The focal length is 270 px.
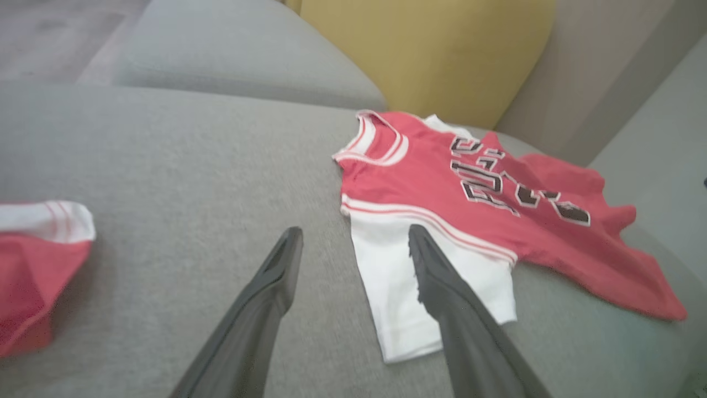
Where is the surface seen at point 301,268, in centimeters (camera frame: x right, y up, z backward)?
(-3.4, -3.7, -17.2)

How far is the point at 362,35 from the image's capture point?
817 mm

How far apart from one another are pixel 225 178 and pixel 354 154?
4.93 inches

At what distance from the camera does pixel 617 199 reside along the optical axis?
750mm

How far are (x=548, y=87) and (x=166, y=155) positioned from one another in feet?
2.74

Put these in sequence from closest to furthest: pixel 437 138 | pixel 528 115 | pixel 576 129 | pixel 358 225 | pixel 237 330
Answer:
pixel 237 330 → pixel 358 225 → pixel 437 138 → pixel 576 129 → pixel 528 115

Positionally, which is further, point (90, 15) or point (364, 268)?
point (90, 15)

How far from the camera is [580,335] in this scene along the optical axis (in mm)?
213

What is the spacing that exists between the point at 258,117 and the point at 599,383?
1.286 feet

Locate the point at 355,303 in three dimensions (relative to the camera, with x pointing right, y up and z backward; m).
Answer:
(0.001, -0.057, -0.167)

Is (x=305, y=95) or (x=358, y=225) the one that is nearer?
(x=358, y=225)

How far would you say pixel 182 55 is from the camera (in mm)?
457

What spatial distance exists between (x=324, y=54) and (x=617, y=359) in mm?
781

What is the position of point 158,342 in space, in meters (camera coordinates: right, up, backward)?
(-0.092, -0.062, -0.123)

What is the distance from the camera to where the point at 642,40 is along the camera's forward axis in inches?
19.80

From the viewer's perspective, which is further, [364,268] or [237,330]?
[364,268]

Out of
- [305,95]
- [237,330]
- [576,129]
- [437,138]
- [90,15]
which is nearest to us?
[237,330]

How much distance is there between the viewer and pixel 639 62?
0.54m

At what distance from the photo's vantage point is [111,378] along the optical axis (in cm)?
10.9

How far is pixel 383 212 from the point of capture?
0.22 metres

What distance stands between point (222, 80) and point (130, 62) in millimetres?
146

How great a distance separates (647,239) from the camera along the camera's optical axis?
1.325 ft

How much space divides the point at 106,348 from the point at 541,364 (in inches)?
10.05
